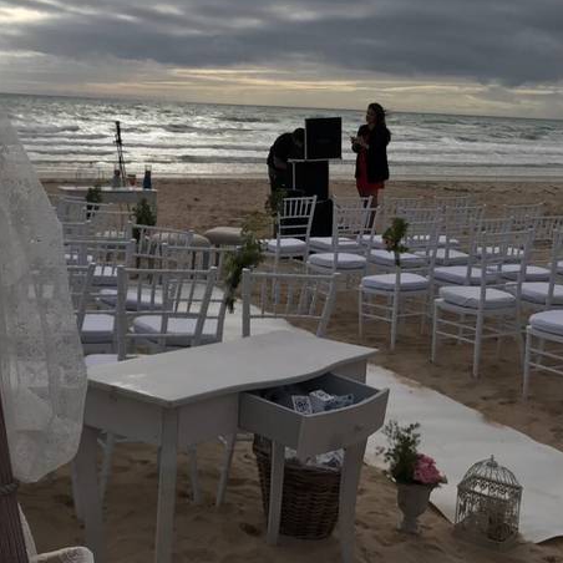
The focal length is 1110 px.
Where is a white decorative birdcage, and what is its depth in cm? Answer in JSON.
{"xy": [488, 505], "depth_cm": 352.1}
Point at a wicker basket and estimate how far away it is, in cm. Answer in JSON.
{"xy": [300, 496], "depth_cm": 347.8}
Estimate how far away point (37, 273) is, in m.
2.266
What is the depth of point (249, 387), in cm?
302.0
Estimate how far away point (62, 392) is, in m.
2.255
